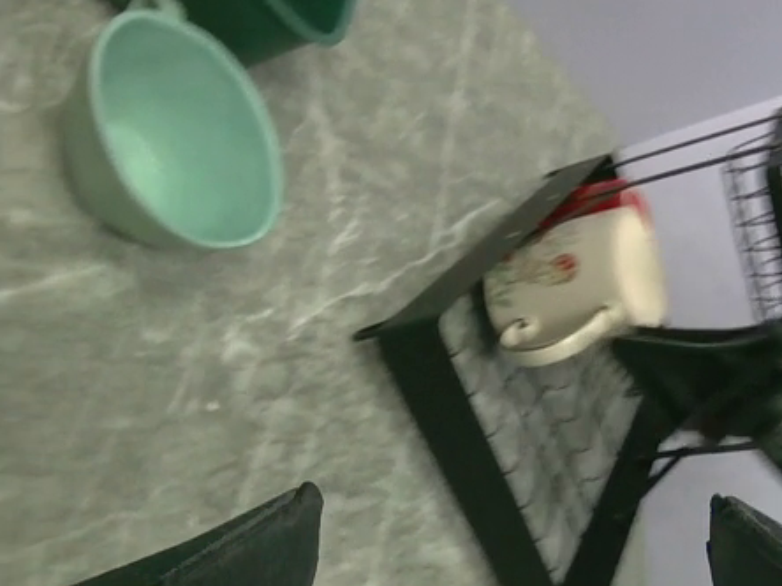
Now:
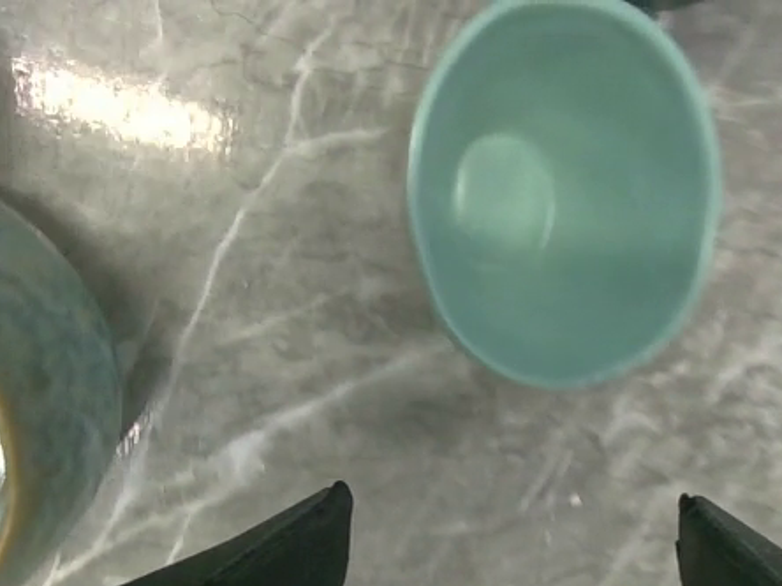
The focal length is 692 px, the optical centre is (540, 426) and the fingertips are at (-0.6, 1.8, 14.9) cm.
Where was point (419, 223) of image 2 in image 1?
[103, 139]
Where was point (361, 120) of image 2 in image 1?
out of view
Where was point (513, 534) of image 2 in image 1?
[168, 432]
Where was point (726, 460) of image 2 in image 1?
[313, 384]
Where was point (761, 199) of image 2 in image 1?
[292, 208]
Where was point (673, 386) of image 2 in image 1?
[264, 325]
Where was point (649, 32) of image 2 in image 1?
[219, 56]
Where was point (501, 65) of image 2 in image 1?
[122, 65]
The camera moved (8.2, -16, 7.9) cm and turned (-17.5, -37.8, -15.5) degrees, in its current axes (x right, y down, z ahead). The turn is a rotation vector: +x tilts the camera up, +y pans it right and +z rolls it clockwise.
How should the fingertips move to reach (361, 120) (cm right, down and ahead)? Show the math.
Match in image 1: out of view, so can't triangulate
Estimated depth ≈ 20.3 cm
Right of the camera = (x - centre x) * depth / focal length = (361 - 540) * 20.3 / 692 = -5.3 cm
Down from the camera = (y - centre y) * depth / focal length = (120 - 426) * 20.3 / 692 = -9.0 cm
Offset = (right, down, depth) - fingertips = (-5.3, -9.0, 20.3) - (-0.6, 1.8, 14.9) = (-4.7, -10.8, 5.4) cm
Would closing now pinch that exact spot? no
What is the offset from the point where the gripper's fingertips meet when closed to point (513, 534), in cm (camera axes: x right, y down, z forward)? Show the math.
Match in image 1: (168, 432)
Lens distortion: small
With the camera's turn undone = (168, 432) rotated by (17.5, 37.8, 15.5) degrees = (689, 185)
Parallax in y = 185 - 534 = -349 px
Pixels from centre = 185 - 426 = -241 px
Depth = (focal length * move down - pixels from centre * move ahead) / parallax = (692 * (-16) - (-241) * 7.9) / (-349) = (-11072 - (-1903.9)) / (-349) = -9168.1 / (-349) = 26.3 cm
Right of the camera = (x - centre x) * depth / focal length = (513 - 540) * 26.3 / 692 = -1.0 cm
Down from the camera = (y - centre y) * depth / focal length = (534 - 426) * 26.3 / 692 = 4.1 cm
Offset = (right, down, depth) - fingertips = (-1.0, 4.1, 26.3) - (-0.6, 1.8, 14.9) = (-0.4, 2.3, 11.4) cm
Would closing now pinch that exact spot? no
